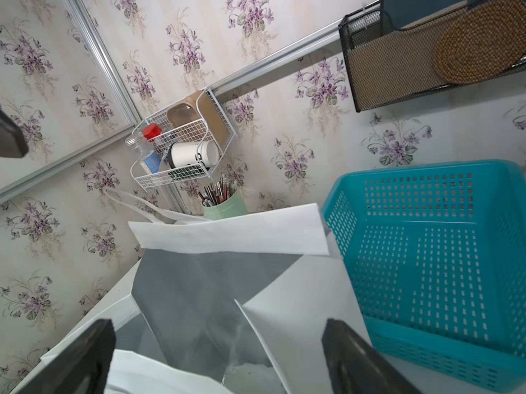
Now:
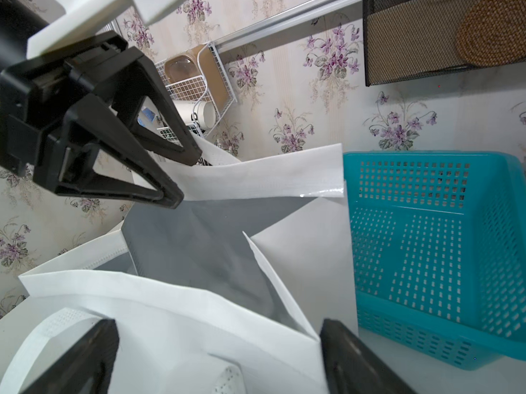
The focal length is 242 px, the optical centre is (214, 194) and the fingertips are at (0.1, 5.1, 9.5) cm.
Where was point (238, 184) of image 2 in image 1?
[229, 239]
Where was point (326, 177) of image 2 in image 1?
[307, 235]
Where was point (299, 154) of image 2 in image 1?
[280, 211]
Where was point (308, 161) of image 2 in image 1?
[289, 220]
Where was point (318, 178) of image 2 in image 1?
[300, 236]
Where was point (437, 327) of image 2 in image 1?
[460, 351]
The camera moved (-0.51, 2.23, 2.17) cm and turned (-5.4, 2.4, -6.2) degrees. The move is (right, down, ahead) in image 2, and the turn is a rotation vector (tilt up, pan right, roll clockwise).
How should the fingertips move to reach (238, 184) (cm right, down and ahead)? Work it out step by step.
Same point in image 1: (229, 239)
Lens distortion: small, but non-square pixels can throw off triangulation
Depth ≈ 18.7 cm
Right of the camera = (x - centre x) * depth / focal length = (238 - 214) * 18.7 / 242 = 1.9 cm
Down from the camera = (y - centre y) * depth / focal length = (184 - 194) * 18.7 / 242 = -0.8 cm
Offset = (right, down, depth) - fingertips = (1.9, -0.8, 18.7) - (0.1, 5.1, 9.5) = (1.8, -5.9, 9.2) cm
Between the fingers? no
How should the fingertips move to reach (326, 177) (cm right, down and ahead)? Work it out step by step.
Same point in image 1: (307, 235)
Lens distortion: small, but non-square pixels can throw off triangulation
Depth ≈ 15.3 cm
Right of the camera = (x - centre x) * depth / focal length = (326 - 214) * 15.3 / 242 = 7.1 cm
Down from the camera = (y - centre y) * depth / focal length = (177 - 194) * 15.3 / 242 = -1.1 cm
Offset = (right, down, depth) - fingertips = (7.1, -1.1, 15.3) - (0.1, 5.1, 9.5) = (7.0, -6.2, 5.8) cm
Between the fingers? no
